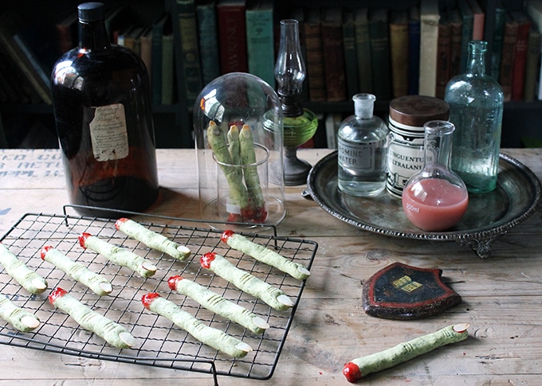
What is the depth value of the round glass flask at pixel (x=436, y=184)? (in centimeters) approx. 130.0cm
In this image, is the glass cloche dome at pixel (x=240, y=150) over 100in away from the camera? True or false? false
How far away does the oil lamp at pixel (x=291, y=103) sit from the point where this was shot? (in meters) approx. 1.466m
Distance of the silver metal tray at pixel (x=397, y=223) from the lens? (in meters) approx. 1.339m
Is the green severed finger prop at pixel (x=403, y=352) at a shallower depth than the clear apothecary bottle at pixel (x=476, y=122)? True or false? true
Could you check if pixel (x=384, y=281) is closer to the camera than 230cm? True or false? true
